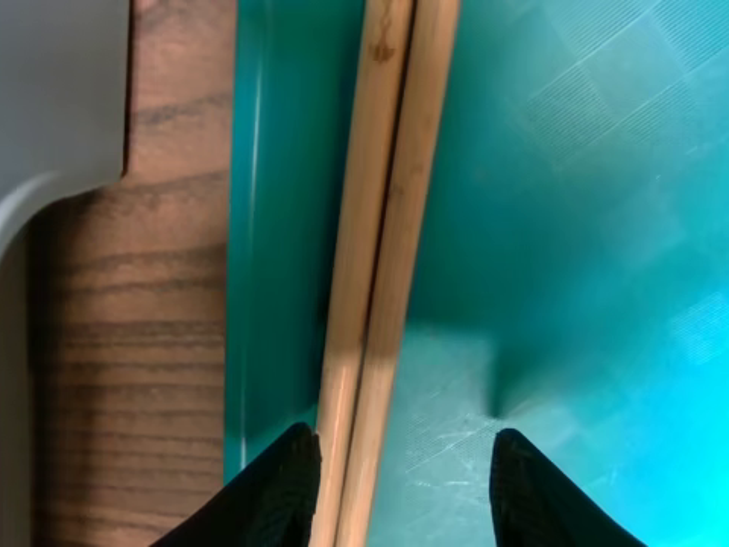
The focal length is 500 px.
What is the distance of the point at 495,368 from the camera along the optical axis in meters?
0.101

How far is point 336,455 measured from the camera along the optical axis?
0.107m

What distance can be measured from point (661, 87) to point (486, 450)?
80mm

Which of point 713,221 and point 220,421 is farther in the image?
point 220,421

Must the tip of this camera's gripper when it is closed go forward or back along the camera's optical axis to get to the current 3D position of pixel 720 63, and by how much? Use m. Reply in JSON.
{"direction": "back", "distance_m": 0.017}

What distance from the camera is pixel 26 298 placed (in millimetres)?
114

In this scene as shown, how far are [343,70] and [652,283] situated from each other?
0.229 feet

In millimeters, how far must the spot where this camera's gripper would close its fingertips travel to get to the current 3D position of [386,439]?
16

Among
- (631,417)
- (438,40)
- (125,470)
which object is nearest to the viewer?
(438,40)

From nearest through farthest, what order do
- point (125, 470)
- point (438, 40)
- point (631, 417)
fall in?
point (438, 40)
point (631, 417)
point (125, 470)

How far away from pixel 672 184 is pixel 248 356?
85mm

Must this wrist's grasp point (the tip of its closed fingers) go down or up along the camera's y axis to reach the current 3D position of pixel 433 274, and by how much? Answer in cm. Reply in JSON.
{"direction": "up", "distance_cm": 3.4}

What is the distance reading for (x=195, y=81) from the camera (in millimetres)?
94

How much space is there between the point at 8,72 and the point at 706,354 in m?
0.129

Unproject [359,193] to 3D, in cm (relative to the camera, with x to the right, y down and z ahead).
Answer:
(-0.1, -1.4, 8.7)

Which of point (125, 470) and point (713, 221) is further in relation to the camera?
point (125, 470)

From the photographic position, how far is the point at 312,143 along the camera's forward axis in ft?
0.290

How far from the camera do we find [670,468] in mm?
102

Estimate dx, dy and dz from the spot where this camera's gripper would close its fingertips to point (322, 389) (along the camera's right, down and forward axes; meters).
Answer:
(-0.016, -0.010, 0.008)

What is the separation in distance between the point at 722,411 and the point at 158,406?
12.4 centimetres

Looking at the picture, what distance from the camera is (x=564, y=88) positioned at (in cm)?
8.2

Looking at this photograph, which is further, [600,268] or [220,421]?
[220,421]

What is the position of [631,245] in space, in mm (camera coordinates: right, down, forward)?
(50, -5, 89)

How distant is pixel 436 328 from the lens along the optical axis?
100mm

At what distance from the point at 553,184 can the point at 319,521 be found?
0.088 metres

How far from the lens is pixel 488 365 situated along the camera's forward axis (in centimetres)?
10.1

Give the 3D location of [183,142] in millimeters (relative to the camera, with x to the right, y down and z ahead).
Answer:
(-35, -25, 98)
